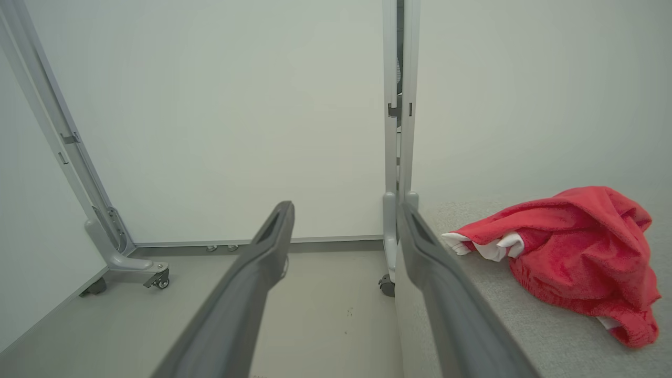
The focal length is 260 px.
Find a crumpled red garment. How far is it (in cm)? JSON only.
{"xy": [578, 262], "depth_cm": 22.0}
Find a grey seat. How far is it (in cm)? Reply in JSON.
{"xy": [546, 327], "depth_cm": 23.9}
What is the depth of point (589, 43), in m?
0.59
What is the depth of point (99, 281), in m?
0.84
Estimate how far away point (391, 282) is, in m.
0.70
